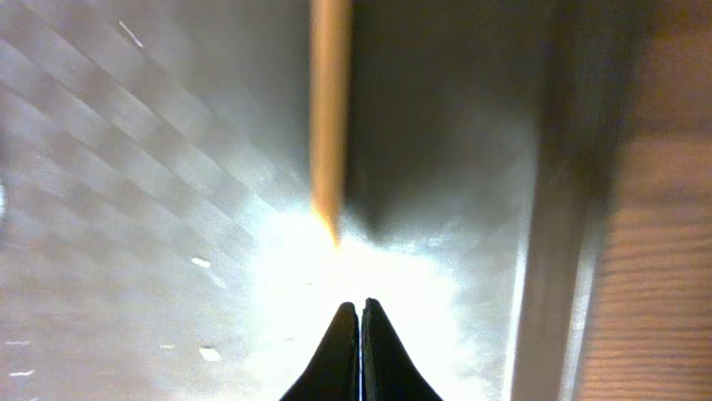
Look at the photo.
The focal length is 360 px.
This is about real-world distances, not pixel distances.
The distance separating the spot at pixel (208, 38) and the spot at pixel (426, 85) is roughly 6.3 cm.
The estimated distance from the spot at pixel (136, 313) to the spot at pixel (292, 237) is 7.4 cm.
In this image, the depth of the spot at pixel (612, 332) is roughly 12.1 cm.
